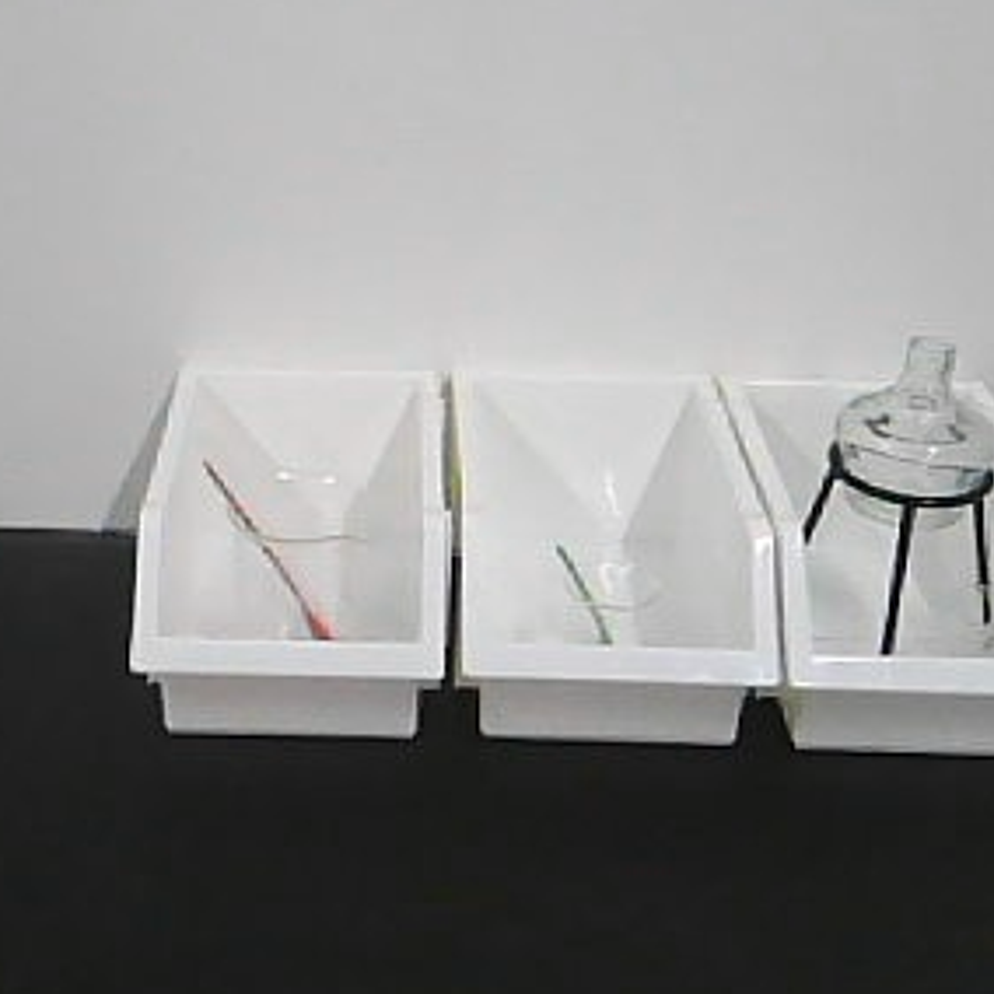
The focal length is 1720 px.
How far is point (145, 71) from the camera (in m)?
0.961
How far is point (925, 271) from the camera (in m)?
0.991
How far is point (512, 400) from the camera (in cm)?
102.0
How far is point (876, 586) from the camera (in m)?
1.013
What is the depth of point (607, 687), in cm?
84.1
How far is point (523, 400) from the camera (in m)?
1.020
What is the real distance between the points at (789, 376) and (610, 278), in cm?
12.2
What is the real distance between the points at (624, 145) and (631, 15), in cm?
7.1
